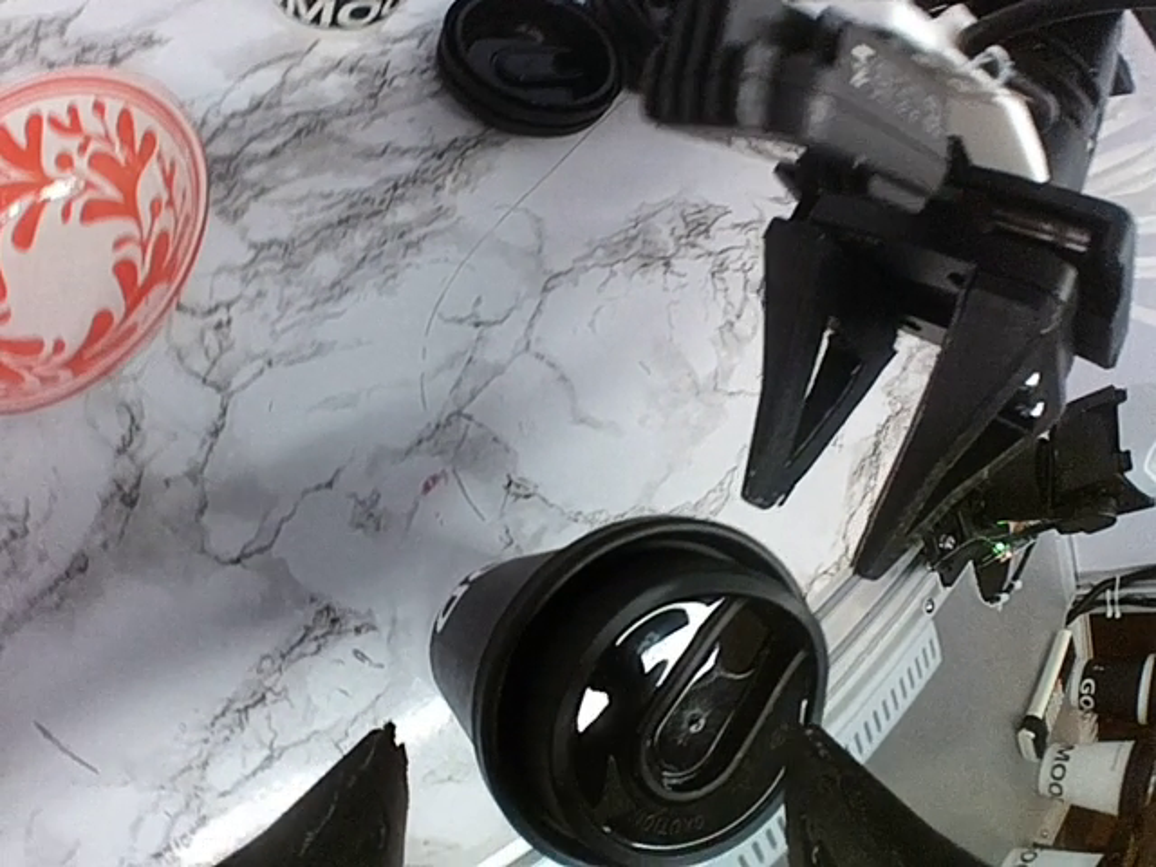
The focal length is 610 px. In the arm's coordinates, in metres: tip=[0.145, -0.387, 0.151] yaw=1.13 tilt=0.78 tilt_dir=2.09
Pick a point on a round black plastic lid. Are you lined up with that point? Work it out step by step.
Round black plastic lid: at (531, 67)
Where the gripper would land if it went straight down: (556, 741)
Offset right in the picture ≈ 0.035 m (measured in the arm's xy plane; from this camera angle, the point appears left of the landing spot)
Offset up in the picture ≈ 0.260 m
Picture right, in the arm's axes = (cos(yaw), sin(yaw)) = (cos(1.13), sin(1.13)) = (0.427, 0.904)
Picture up, in the arm's axes = (-sin(yaw), cos(yaw)) = (-0.904, 0.427)
Move = offset right · picture right + offset up · picture up = 0.035 · (0.427, 0.904) + 0.260 · (-0.904, 0.427) = (-0.220, 0.143) m
New position = tip + move = (0.145, -0.387) + (-0.220, 0.143) = (-0.075, -0.244) m
Distance to move = √((-0.220)² + 0.143²) = 0.262 m
Lined up (within 0.02 m)? 0.262 ≥ 0.02, so no
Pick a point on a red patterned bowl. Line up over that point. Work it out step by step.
Red patterned bowl: at (102, 158)
Where the gripper would land if it went straight down: (556, 741)
Offset right in the picture ≈ -0.135 m
Offset up in the picture ≈ 0.164 m
Picture right, in the arm's axes = (cos(yaw), sin(yaw)) = (cos(1.13), sin(1.13)) = (0.427, 0.904)
Picture up, in the arm's axes = (-sin(yaw), cos(yaw)) = (-0.904, 0.427)
Move = offset right · picture right + offset up · picture up = -0.135 · (0.427, 0.904) + 0.164 · (-0.904, 0.427) = (-0.206, -0.052) m
New position = tip + move = (0.145, -0.387) + (-0.206, -0.052) = (-0.061, -0.439) m
Distance to move = √((-0.206)² + (-0.052)²) = 0.212 m
Already lined up (within 0.02 m)? 0.212 ≥ 0.02, so no
